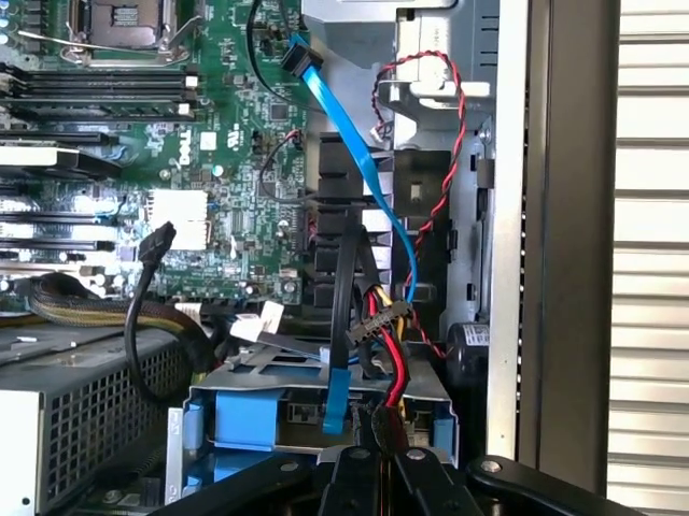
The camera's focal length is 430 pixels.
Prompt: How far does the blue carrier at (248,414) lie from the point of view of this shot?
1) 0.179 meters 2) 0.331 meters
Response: 1)

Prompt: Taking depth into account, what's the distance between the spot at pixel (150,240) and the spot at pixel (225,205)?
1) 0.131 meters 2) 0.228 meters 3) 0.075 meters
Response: 3)

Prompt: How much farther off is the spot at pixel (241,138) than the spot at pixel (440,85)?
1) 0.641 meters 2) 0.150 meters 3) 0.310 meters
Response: 2)

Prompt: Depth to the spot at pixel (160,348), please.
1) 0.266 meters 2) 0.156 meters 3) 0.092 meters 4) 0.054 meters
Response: 1)

